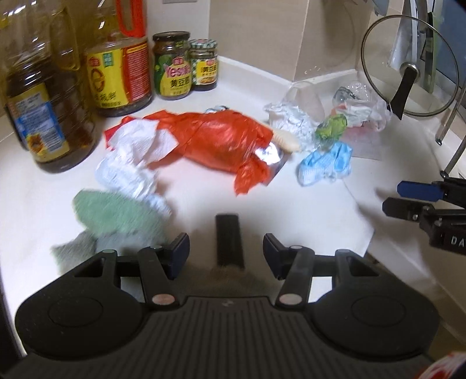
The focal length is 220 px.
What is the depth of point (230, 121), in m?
0.215
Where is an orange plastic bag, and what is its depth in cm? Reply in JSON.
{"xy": [224, 140], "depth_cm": 21.2}
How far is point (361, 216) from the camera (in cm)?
22.2
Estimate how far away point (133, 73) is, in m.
0.289
